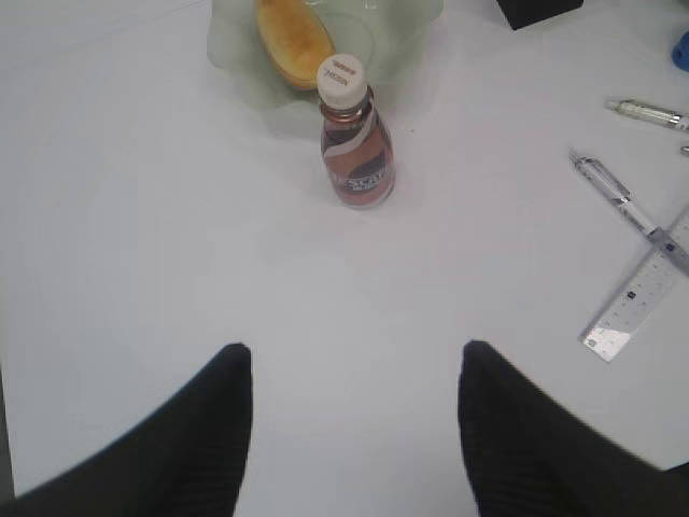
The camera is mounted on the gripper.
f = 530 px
How far must I translate sideways so my jaws align with the bottle at (x=355, y=137)?
right by 0.3 cm
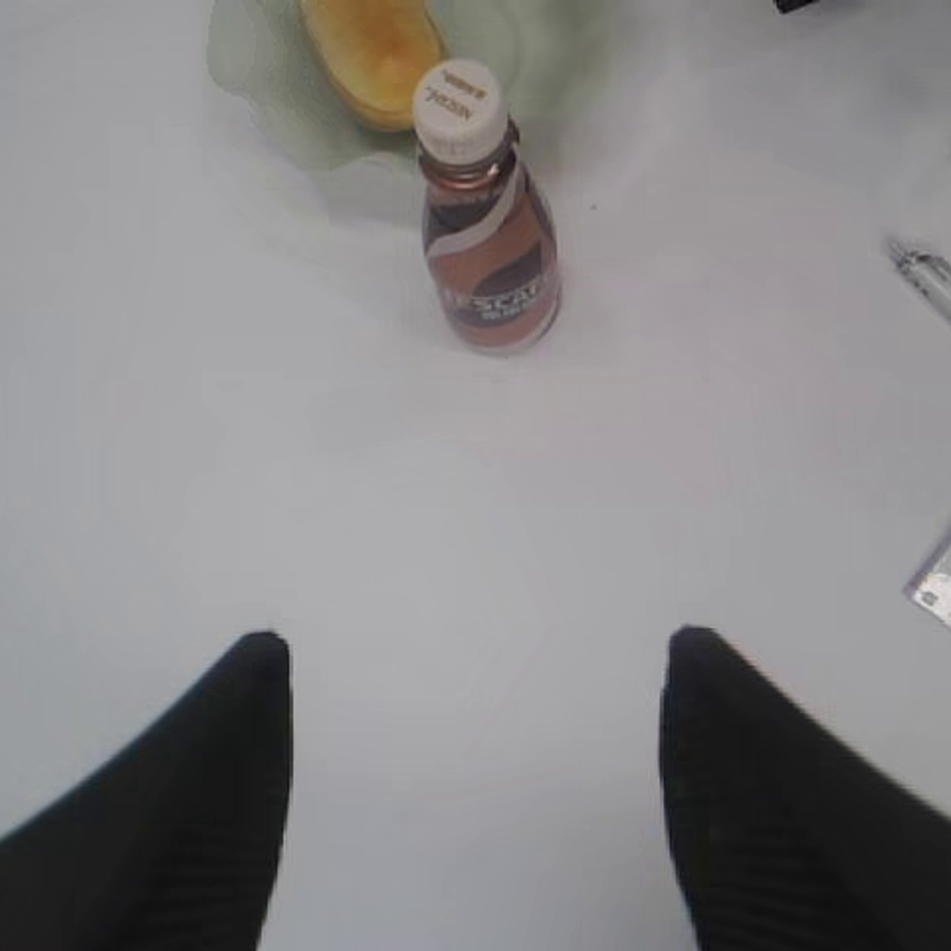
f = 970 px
How far must I translate sideways so my jaws align with the coffee bottle?
right by 0.8 cm
